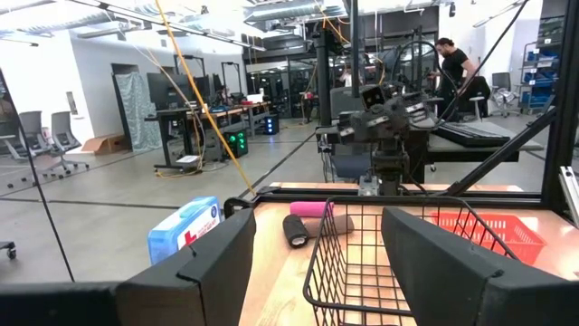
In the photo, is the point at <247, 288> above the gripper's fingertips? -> no
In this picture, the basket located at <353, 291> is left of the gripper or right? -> right
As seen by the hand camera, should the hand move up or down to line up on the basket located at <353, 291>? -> down
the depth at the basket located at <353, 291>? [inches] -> 18 in
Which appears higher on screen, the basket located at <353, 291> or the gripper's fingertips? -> the gripper's fingertips
